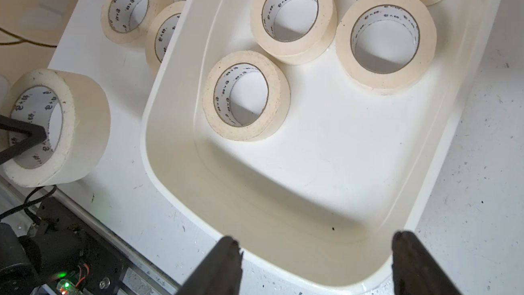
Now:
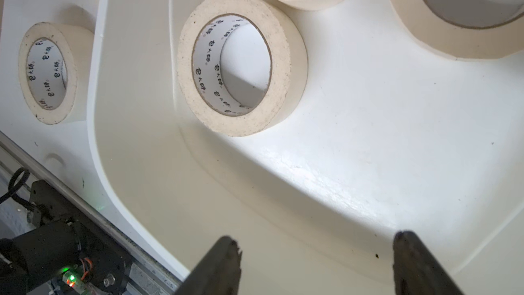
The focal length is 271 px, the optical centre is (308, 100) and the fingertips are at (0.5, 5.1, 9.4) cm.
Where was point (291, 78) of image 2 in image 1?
[280, 102]
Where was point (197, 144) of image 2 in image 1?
[205, 154]
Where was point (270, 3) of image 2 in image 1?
[269, 58]
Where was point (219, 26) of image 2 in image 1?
[234, 71]
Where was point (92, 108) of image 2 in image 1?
[148, 111]
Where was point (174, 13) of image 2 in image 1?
[205, 62]
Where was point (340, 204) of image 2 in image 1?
[308, 192]
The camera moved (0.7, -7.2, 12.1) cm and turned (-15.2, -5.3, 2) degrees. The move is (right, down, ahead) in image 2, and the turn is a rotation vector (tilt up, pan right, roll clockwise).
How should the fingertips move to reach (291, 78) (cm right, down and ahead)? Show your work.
Same point in image 1: (280, 102)
Lens distortion: small
Corrected for the turn = (280, 102) rotated by (15.2, 5.3, -2) degrees = (304, 29)
Disparity in y = 29 - 78 = -49 px
Pixels from centre = 29 - 100 = -71 px
Depth = (focal length * move down - pixels from centre * move ahead) / disparity = (271 * (-7.2) - (-71) * 12.1) / (-49) = (-1951.2 - (-859.1)) / (-49) = -1092.1 / (-49) = 22.3 cm
Right of the camera: about -1.4 cm
Down from the camera: about -1.6 cm
Offset = (right, down, depth) - fingertips = (-1.4, -1.6, 22.3) - (0.5, 5.1, 9.4) = (-1.9, -6.7, 12.9) cm
Would closing now pinch that exact spot? no
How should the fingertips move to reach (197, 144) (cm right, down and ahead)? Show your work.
Same point in image 1: (205, 154)
Lens distortion: small
Corrected for the turn = (205, 154) rotated by (15.2, 5.3, -2) degrees = (235, 84)
Disparity in y = 84 - 144 = -60 px
Pixels from centre = 84 - 100 = -16 px
Depth = (focal length * move down - pixels from centre * move ahead) / disparity = (271 * (-7.2) - (-16) * 12.1) / (-60) = (-1951.2 - (-193.6)) / (-60) = -1757.6 / (-60) = 29.3 cm
Right of the camera: about -12.1 cm
Down from the camera: about 4.5 cm
Offset = (right, down, depth) - fingertips = (-12.1, 4.5, 29.3) - (0.5, 5.1, 9.4) = (-12.6, -0.6, 19.9) cm
Would closing now pinch that exact spot? no
